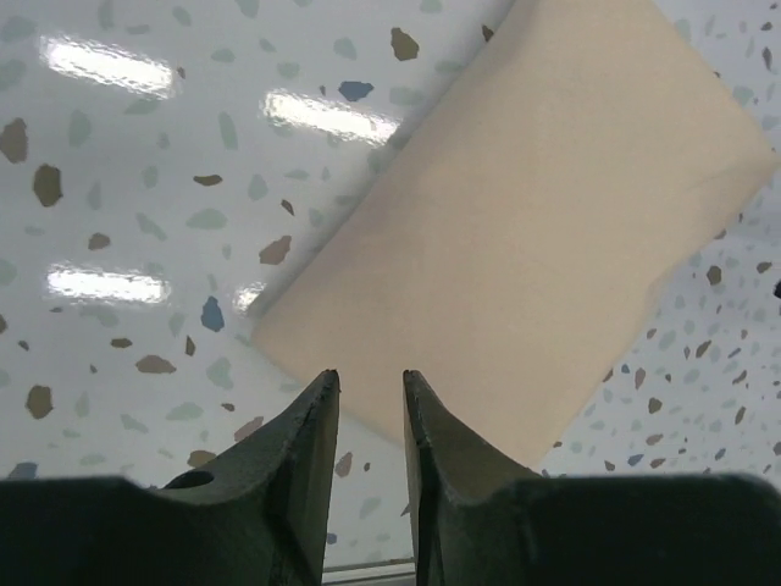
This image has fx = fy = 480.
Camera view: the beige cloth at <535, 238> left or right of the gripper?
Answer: Looks like right.
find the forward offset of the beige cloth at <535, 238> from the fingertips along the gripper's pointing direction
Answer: About 13.2 centimetres.
